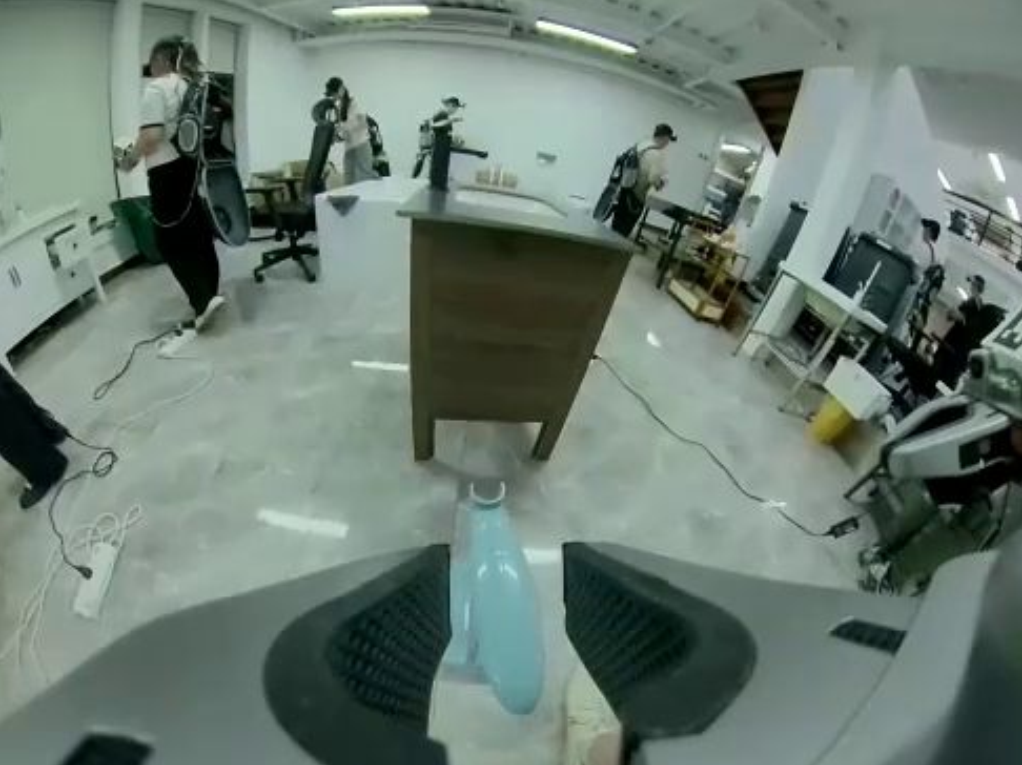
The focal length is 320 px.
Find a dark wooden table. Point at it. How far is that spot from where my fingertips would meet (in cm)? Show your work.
Where the fingertips would meet: at (526, 540), depth ≈ 11.0 cm
Dark wooden table: at (507, 309), depth ≈ 69.6 cm
Ahead = object depth - fingertip depth = 69.6 - 11.0 = 58.6 cm
Right of the fingertips ≈ -0.2 cm
Down from the fingertips ≈ -24.3 cm
Total distance = sqrt(ahead^2 + right^2 + down^2) = sqrt(58.6^2 + (-0.2)^2 + (-24.3)^2) = 63.4 cm
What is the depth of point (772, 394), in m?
1.827
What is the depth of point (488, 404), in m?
0.883
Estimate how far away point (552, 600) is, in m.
0.742
